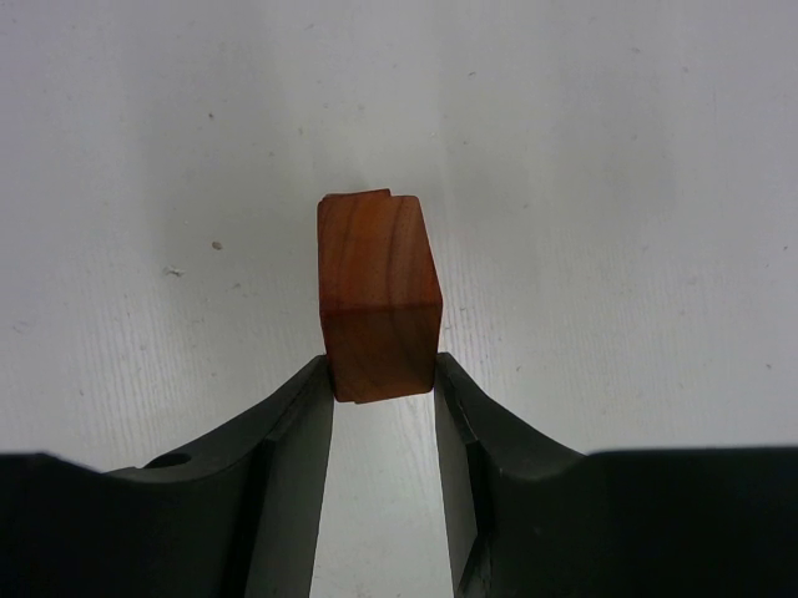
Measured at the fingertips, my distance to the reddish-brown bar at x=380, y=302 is 2.8 centimetres.
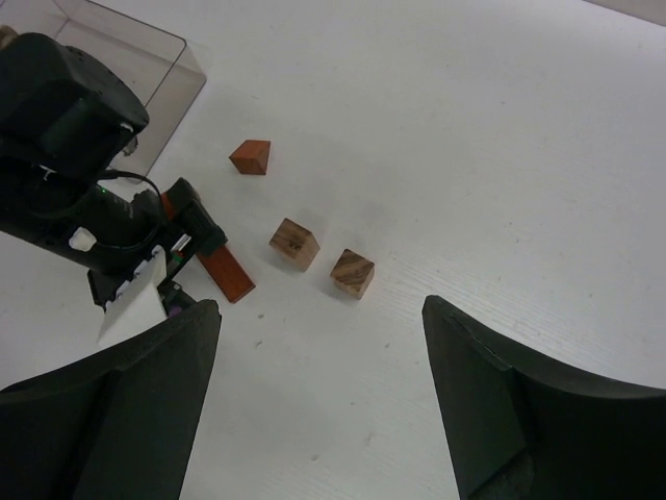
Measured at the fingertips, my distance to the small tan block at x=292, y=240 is 22.9 centimetres.
